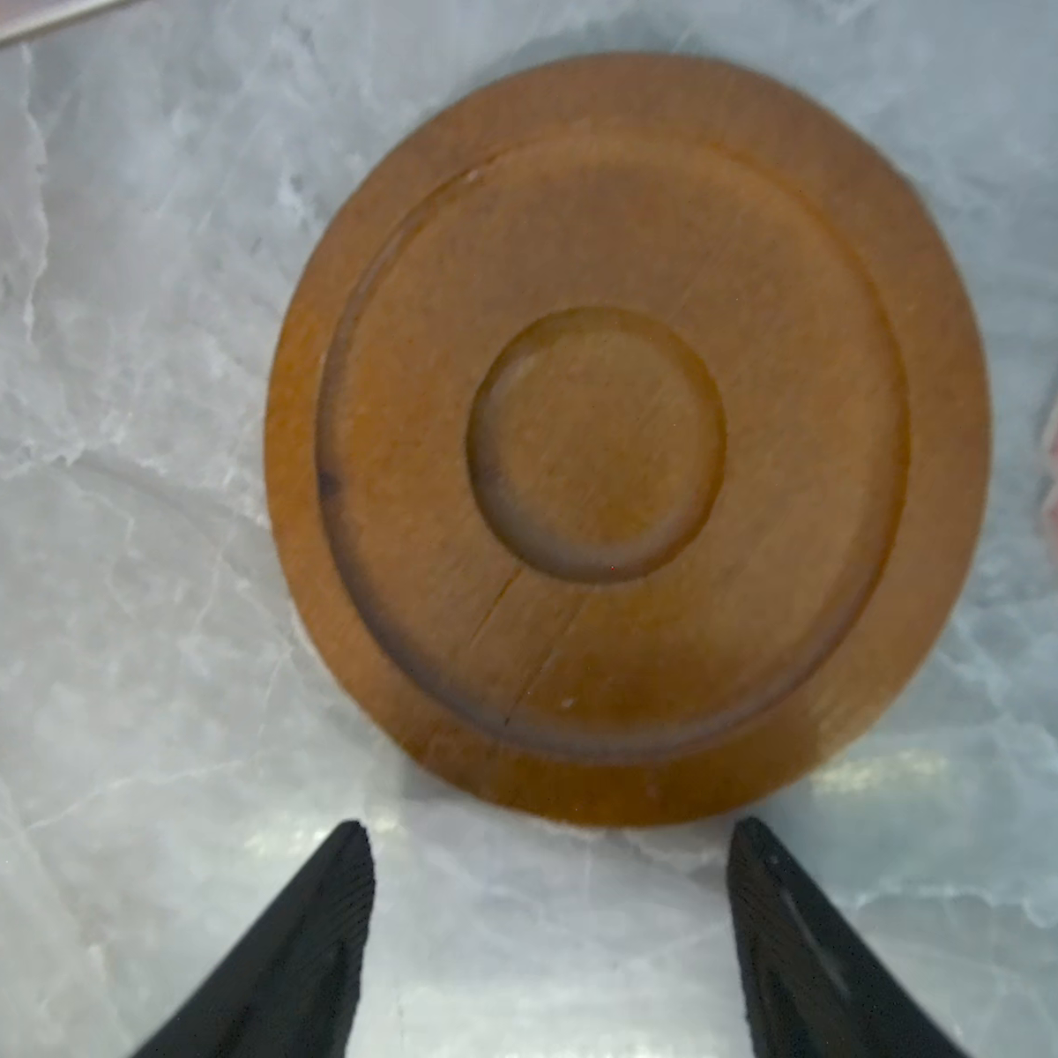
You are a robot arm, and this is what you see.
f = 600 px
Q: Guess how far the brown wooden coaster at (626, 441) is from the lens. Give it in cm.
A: 9.3 centimeters
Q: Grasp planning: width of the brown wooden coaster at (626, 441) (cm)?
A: 11.2 centimeters
